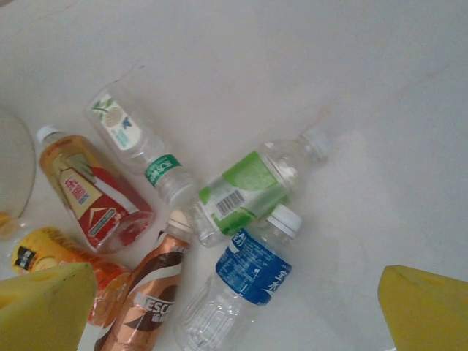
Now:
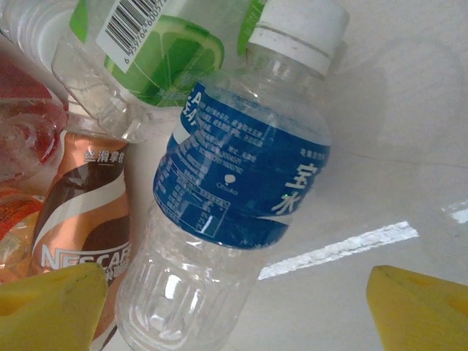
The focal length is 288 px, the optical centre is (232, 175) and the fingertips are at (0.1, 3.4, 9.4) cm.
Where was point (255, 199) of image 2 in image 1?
[263, 280]
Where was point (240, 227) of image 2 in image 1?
[255, 292]
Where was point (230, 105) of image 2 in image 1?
[260, 243]
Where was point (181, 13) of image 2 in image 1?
[247, 207]
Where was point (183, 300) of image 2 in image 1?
[222, 323]
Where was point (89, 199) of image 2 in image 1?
[167, 271]
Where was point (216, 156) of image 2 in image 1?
[253, 261]
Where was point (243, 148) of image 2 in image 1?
[263, 260]
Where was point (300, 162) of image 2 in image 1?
[281, 269]
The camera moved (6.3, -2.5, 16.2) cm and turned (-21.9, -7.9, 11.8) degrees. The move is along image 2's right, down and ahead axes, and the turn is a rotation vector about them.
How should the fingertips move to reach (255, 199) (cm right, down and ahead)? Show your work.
In image 1: (263, 280)
Lens distortion: small
Without the rotation = (263, 280) rotated by (21.9, 7.9, -11.8) degrees = (311, 155)
Parallax in x = 311 - 255 = 56 px
Pixels from centre = 311 - 232 = 79 px
Depth = (focal length × move right - pixels from centre × move ahead) / parallax = (288 × 6.3 - 79 × 16.2) / 56 = (1814.4 - 1279.8) / 56 = 534.6 / 56 = 9.5 cm
Right of the camera = (x - centre x) × depth / focal length = (255 - 232) × 9.5 / 288 = 0.8 cm
Down from the camera = (y - centre y) × depth / focal length = (199 - 175) × 9.5 / 288 = 0.8 cm
From the fingertips = (right, down, depth) - fingertips = (0.8, 0.8, 9.5) - (0.1, 3.4, 9.4) = (0.7, -2.6, 0.1) cm
Would closing now pinch that exact spot? no
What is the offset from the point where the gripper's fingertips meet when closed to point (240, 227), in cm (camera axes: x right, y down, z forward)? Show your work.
In image 1: (255, 292)
Lens distortion: small
Without the rotation = (255, 292) rotated by (21.9, 7.9, -11.8) degrees = (304, 167)
Parallax in x = 304 - 240 = 64 px
Pixels from centre = 304 - 232 = 72 px
Depth = (focal length × move right - pixels from centre × move ahead) / parallax = (288 × 6.3 - 72 × 16.2) / 64 = (1814.4 - 1166.4) / 64 = 648 / 64 = 10.1 cm
Right of the camera = (x - centre x) × depth / focal length = (240 - 232) × 10.1 / 288 = 0.3 cm
Down from the camera = (y - centre y) × depth / focal length = (227 - 175) × 10.1 / 288 = 1.8 cm
From the fingertips = (right, down, depth) - fingertips = (0.3, 1.8, 10.1) - (0.1, 3.4, 9.4) = (0.2, -1.6, 0.7) cm
Would closing now pinch that exact spot? maybe
